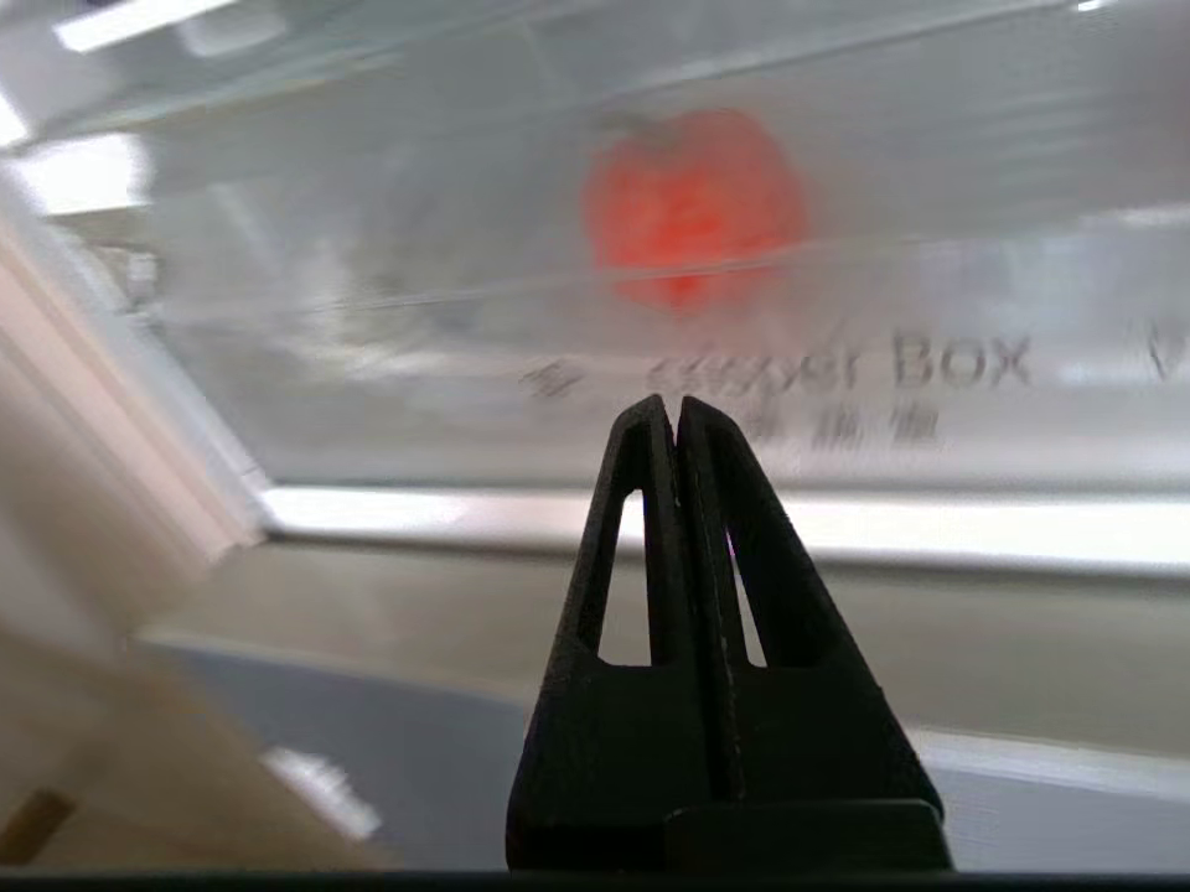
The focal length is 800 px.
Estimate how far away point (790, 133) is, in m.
0.198
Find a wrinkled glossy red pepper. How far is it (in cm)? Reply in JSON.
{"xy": [693, 187], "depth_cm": 21.6}
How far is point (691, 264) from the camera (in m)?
0.231
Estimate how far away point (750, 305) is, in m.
0.233
